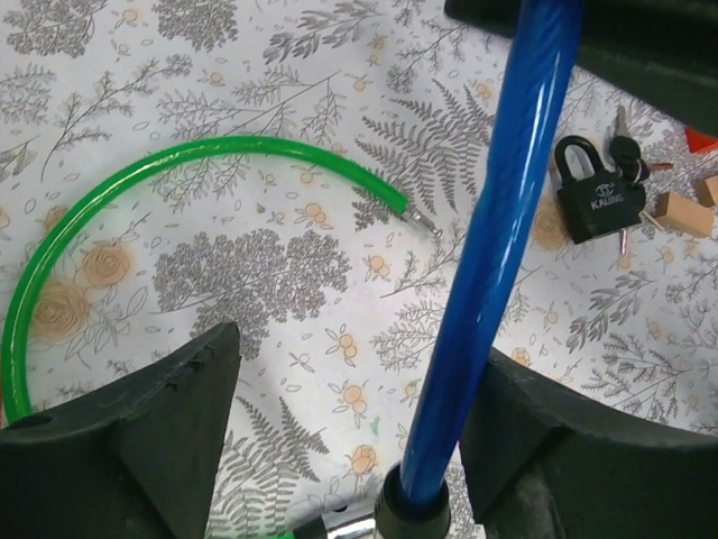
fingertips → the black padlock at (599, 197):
0.318 meters
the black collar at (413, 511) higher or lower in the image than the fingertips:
lower
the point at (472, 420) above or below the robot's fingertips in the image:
below
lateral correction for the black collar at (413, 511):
right
